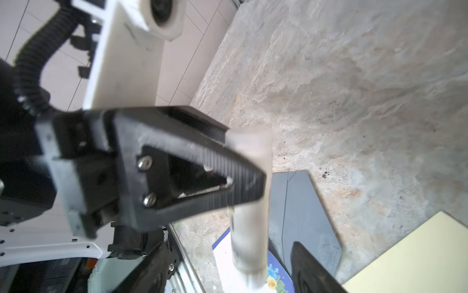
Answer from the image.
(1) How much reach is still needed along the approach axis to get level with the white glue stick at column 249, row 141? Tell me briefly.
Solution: Around 1.6 cm to go.
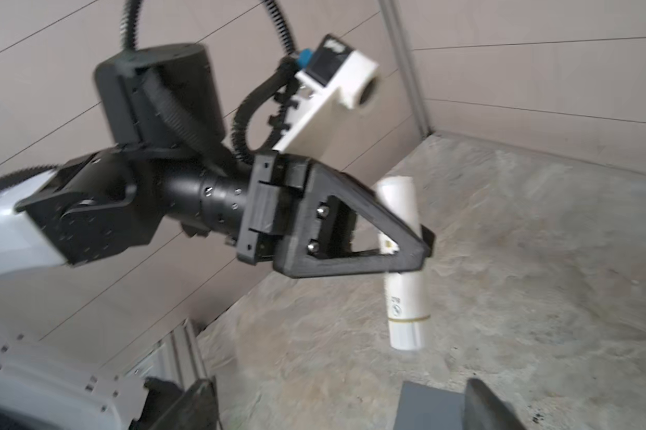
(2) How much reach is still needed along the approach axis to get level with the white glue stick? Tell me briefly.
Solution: Around 9.0 cm to go.
